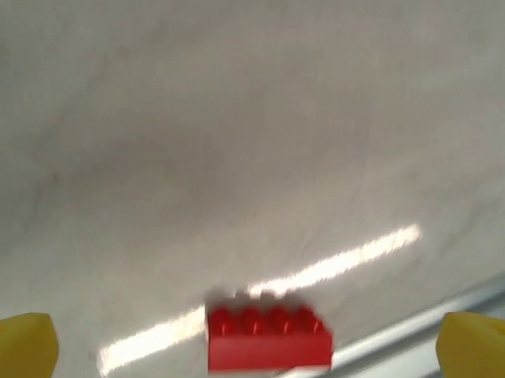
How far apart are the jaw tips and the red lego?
roughly 10.7 centimetres
